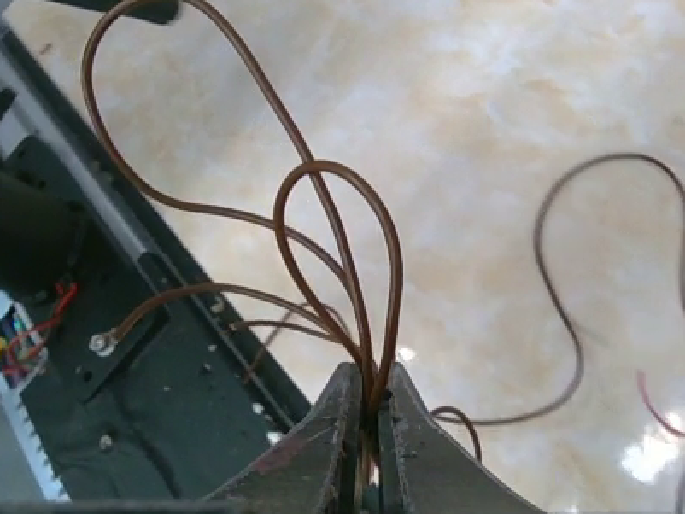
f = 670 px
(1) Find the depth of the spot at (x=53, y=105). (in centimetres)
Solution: 48.7
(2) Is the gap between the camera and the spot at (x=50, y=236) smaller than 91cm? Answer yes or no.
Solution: Yes
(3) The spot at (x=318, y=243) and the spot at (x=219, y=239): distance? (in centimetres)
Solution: 6.5
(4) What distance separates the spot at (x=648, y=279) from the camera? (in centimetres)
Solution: 25.3
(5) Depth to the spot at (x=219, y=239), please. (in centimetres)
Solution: 37.0
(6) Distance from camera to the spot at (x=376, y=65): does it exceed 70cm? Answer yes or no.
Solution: No
